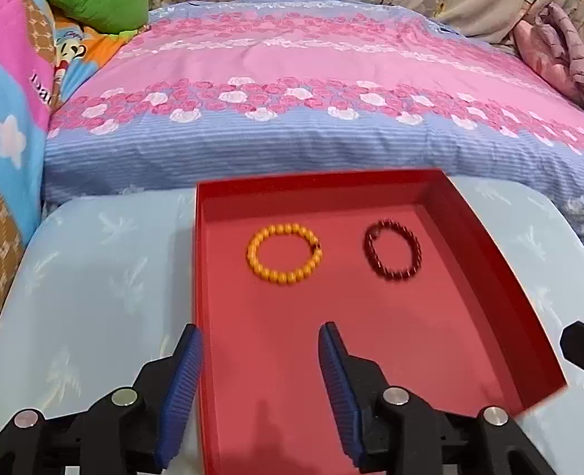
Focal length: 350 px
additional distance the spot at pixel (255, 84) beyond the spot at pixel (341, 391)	0.375 m
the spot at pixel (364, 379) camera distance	0.086 m
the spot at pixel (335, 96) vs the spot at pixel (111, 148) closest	the spot at pixel (111, 148)
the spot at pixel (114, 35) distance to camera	0.616 m
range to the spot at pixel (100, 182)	0.375 m
